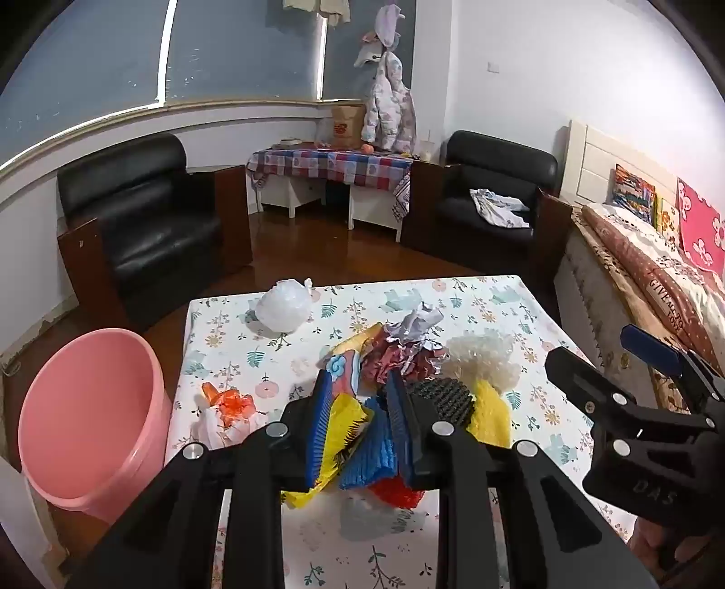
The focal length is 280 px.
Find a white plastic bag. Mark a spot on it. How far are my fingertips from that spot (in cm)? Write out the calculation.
Where the fingertips would meet: at (360, 380), depth ≈ 13.1 cm
White plastic bag: at (283, 307), depth ≈ 28.8 cm
Ahead = object depth − fingertip depth = 28.8 − 13.1 = 15.7 cm
Right of the fingertips ≈ -8.2 cm
Down from the fingertips ≈ -3.5 cm
Distance = √(ahead² + right² + down²) = √(15.7² + (-8.2)² + (-3.5)²) = 18.1 cm
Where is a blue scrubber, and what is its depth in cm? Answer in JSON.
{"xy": [374, 461], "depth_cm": 15.6}
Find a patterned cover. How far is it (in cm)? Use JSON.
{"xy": [345, 538], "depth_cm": 14.6}
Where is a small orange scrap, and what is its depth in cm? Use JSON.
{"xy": [232, 406], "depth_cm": 19.1}
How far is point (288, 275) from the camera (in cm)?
136.4
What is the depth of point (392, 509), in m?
0.167
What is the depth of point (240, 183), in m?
1.106
